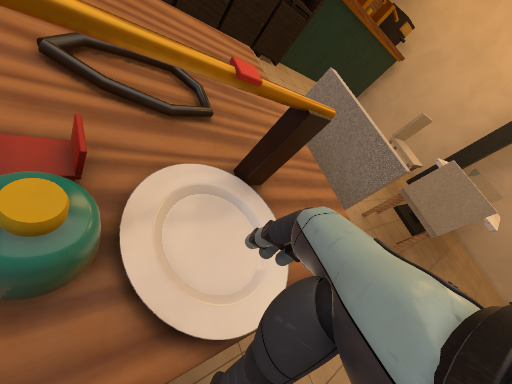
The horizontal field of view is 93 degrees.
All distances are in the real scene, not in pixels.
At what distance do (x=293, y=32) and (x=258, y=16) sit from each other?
0.57 meters

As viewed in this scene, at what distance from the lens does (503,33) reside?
3.88 metres

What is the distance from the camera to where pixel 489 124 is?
401.7 cm

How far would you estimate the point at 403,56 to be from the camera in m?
4.59

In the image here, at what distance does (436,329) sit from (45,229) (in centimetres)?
24.9

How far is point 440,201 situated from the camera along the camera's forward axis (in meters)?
2.00

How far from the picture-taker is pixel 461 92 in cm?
426.3

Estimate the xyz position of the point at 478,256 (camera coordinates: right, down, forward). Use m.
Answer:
(3.822, 1.108, 4.155)

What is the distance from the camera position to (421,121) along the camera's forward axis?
125.17 inches

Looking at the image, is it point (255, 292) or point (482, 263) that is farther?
point (482, 263)

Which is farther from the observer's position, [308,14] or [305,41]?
[305,41]

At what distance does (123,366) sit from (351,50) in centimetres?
486.0

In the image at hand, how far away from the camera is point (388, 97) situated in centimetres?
511.4

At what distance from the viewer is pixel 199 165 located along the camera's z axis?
40.3 cm

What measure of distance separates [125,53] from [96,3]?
16.7cm

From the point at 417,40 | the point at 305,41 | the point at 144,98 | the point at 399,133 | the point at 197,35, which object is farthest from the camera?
the point at 417,40

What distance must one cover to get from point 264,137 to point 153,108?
20.2cm

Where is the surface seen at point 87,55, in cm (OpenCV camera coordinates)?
(-28.6, -23.2, 41.0)

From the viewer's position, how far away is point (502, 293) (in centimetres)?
395.6

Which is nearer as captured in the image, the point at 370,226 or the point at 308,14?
the point at 370,226

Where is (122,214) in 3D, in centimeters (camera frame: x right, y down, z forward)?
(-15.7, 2.6, 28.4)

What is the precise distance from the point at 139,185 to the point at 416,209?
2.42 m

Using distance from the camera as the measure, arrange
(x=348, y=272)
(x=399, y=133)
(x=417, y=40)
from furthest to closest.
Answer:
1. (x=417, y=40)
2. (x=399, y=133)
3. (x=348, y=272)
